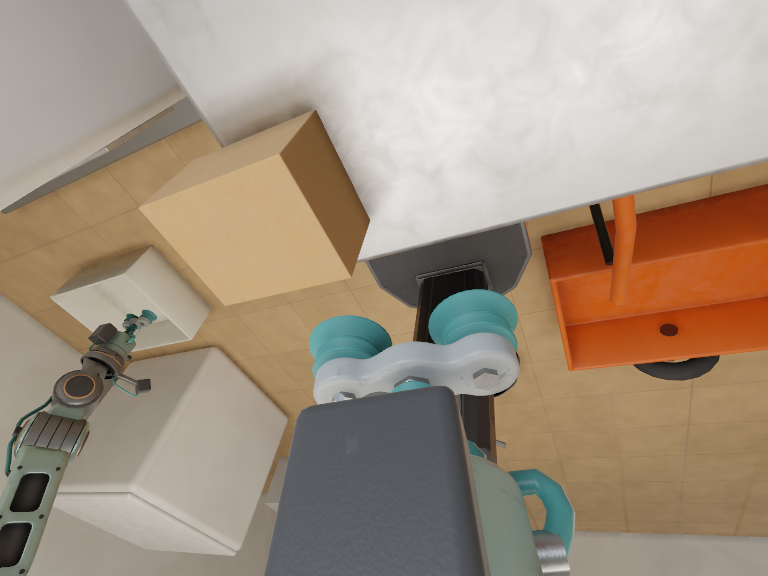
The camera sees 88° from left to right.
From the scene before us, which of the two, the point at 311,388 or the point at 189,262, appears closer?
the point at 189,262

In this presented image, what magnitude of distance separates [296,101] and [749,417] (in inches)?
105.22

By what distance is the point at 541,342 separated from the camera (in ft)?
6.300

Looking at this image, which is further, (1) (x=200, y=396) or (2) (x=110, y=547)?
(2) (x=110, y=547)

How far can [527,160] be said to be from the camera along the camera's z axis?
1.725ft

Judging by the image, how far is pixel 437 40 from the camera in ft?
1.479

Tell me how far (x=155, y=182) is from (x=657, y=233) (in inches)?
74.24

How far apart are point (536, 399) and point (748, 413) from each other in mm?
1023

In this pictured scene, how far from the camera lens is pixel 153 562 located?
285.7cm

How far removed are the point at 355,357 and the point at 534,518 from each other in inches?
155.58

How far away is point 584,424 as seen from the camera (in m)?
2.322

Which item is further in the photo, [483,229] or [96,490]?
[96,490]

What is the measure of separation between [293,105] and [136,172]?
1435 mm

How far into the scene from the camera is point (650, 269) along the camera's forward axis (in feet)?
4.998

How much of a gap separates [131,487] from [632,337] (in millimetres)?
2242

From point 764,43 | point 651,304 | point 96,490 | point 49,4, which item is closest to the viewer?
point 764,43

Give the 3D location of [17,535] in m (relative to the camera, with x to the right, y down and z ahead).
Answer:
(-0.508, 0.343, 0.553)

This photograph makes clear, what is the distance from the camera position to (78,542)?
247.2cm

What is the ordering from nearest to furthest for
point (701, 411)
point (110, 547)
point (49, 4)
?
point (49, 4) < point (701, 411) < point (110, 547)

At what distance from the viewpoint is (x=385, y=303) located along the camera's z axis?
1.909m

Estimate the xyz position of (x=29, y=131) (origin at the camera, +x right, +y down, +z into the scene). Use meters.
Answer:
(-0.485, -0.214, 0.545)

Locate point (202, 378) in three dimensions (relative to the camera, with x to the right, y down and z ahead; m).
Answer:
(-1.004, 0.501, 2.205)

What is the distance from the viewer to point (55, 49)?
23.56 inches
